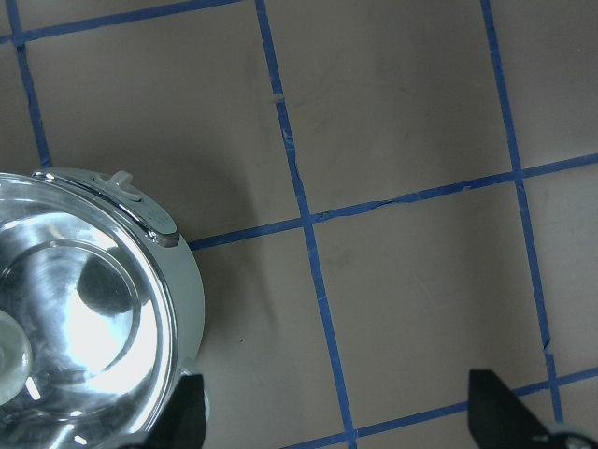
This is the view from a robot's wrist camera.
Tell which is farther away: the pot at 182,298 or the surface at 300,79. Answer: the surface at 300,79
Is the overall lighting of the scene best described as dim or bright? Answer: Dim
What depth does the camera see the surface at 395,158 at? Answer: around 18.2 inches
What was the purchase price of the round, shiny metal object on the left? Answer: The price of the object cannot be determined from the photo.
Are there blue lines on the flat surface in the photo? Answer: Yes, blue lines cross the surface in a grid pattern.
